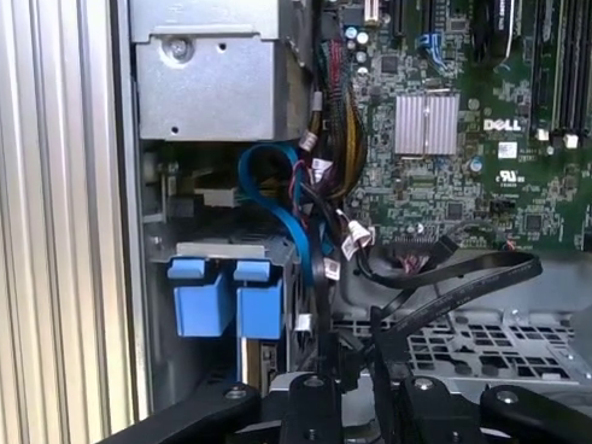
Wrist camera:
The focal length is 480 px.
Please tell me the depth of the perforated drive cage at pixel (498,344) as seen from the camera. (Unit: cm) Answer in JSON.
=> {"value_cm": 33.4}
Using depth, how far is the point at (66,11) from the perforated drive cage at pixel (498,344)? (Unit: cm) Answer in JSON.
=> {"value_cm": 41.7}
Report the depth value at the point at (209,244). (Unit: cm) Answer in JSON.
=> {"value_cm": 23.6}
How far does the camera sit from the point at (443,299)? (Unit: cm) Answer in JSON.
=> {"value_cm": 20.7}
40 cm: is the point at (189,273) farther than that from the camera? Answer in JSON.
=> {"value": false}
